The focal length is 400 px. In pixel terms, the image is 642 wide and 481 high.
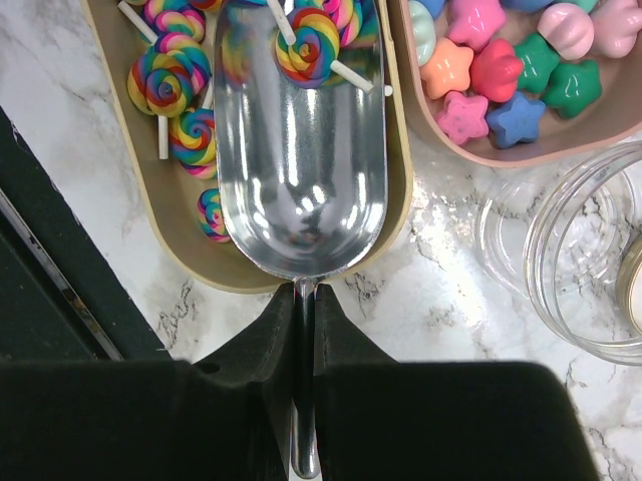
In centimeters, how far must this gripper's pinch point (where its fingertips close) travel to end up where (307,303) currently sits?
2.7

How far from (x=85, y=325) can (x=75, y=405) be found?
21.8cm

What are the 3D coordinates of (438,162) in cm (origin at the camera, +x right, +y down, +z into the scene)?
(5.5, -3.8, 18.9)

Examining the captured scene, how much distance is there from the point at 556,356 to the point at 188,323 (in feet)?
0.670

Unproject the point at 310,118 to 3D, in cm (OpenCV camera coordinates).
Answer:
(-0.4, -4.1, 13.0)

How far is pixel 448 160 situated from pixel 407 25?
0.073 m

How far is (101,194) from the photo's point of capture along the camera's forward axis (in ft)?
0.630

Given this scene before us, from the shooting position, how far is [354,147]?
130 mm

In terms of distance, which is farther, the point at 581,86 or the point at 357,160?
the point at 581,86

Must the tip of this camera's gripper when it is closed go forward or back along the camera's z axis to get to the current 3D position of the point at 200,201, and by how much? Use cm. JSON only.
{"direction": "forward", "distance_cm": 2.4}

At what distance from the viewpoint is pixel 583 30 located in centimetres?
15.1

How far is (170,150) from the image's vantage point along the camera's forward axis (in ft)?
0.545

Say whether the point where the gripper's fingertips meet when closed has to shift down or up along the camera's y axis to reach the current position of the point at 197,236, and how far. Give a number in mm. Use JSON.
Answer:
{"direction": "up", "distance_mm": 22}

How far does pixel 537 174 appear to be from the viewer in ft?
0.624

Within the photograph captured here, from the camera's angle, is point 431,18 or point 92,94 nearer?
point 431,18

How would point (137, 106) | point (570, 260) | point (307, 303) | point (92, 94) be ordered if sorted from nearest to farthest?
point (307, 303), point (137, 106), point (92, 94), point (570, 260)

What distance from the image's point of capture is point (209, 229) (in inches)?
6.91

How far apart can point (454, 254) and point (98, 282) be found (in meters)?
0.188

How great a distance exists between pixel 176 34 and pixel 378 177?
0.329ft

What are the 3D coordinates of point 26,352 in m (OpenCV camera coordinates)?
(-0.165, 0.061, 0.216)

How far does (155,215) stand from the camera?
15.1 centimetres

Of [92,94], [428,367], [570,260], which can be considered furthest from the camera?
[570,260]

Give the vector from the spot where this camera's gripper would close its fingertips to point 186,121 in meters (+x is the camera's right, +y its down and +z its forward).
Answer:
(-0.050, -0.069, 0.011)

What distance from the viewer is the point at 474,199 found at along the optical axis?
0.194 metres

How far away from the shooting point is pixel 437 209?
0.640ft

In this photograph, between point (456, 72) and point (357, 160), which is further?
point (456, 72)

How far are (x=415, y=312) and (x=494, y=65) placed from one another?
4.81 inches
